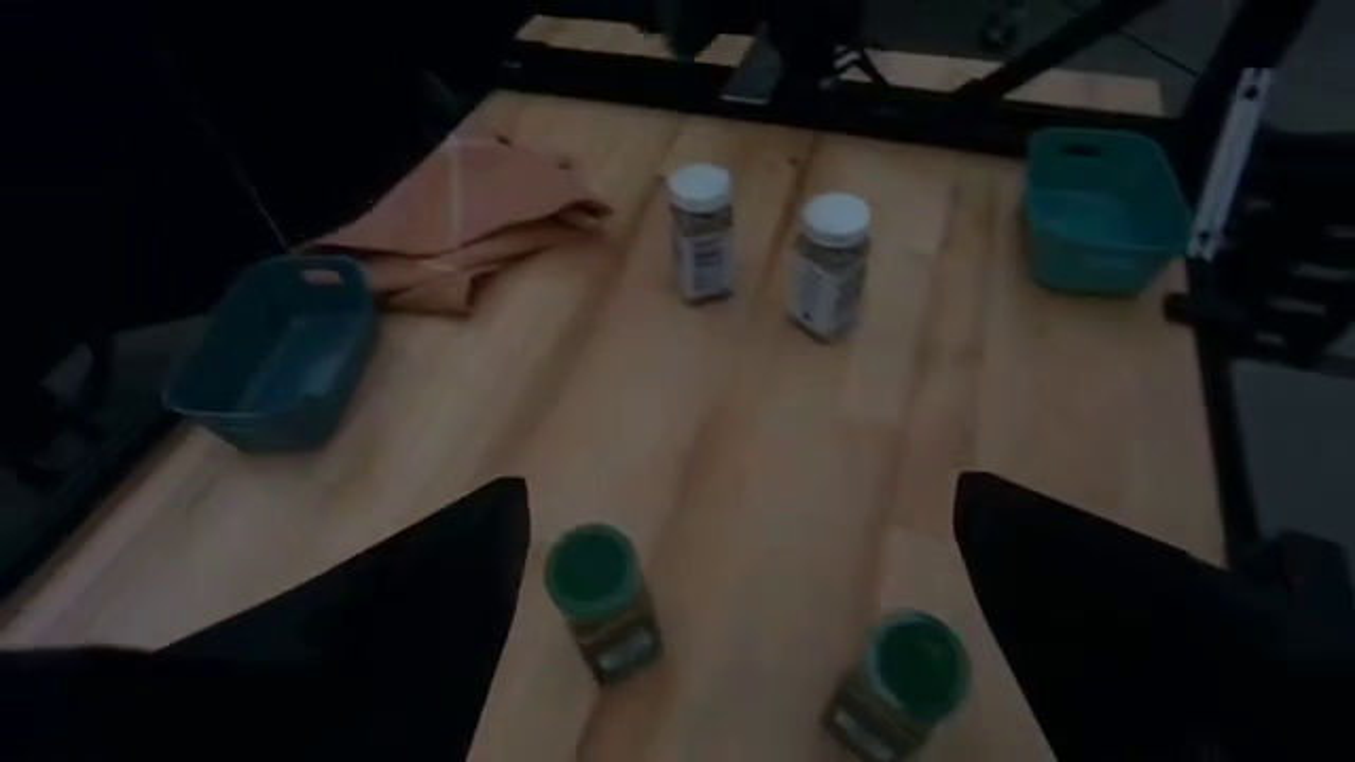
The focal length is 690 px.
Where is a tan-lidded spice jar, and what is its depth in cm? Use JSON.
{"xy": [699, 183], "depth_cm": 49.6}
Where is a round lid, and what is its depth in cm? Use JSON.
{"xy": [915, 657], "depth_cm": 28.9}
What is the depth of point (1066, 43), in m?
0.598
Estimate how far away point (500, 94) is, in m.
0.796
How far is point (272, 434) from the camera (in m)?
0.473
